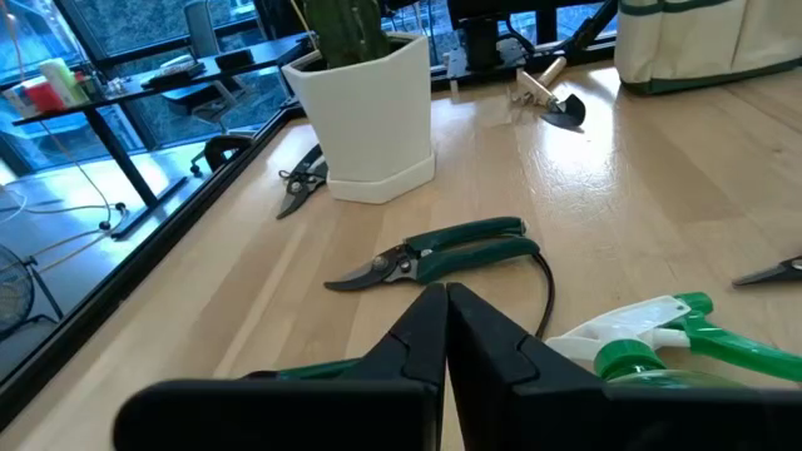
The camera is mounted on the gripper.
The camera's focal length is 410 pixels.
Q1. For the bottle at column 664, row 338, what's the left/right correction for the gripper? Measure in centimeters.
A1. 12.0 centimeters right

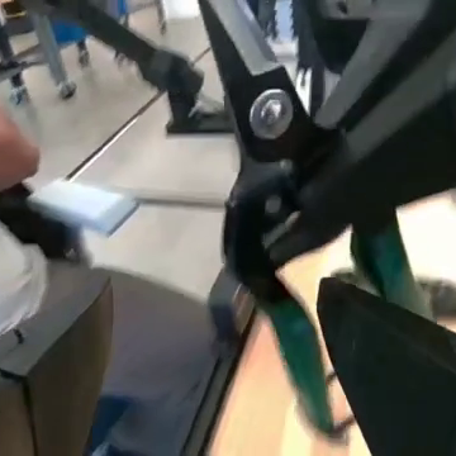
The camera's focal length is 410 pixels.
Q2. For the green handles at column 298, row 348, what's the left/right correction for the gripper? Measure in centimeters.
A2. 2.2 centimeters right

